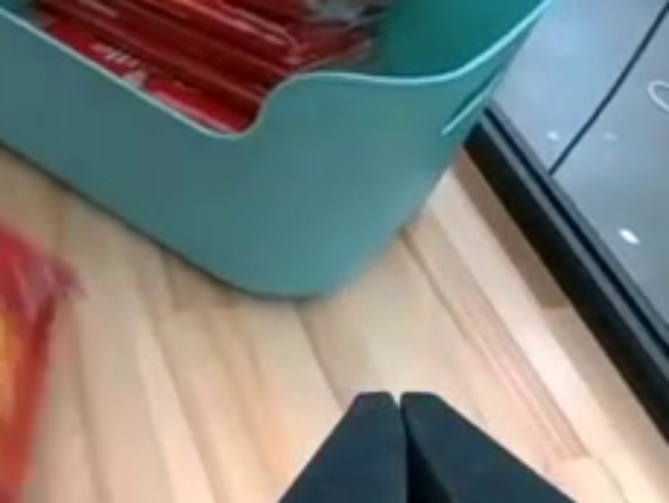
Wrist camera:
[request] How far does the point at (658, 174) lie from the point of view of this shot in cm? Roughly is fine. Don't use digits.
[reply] Two hundred twenty centimetres
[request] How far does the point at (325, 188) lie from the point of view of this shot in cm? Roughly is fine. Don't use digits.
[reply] Thirty-four centimetres
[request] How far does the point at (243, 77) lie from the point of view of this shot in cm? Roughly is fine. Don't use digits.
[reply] Forty centimetres
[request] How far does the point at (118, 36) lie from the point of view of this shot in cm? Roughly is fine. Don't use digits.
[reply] Forty-one centimetres
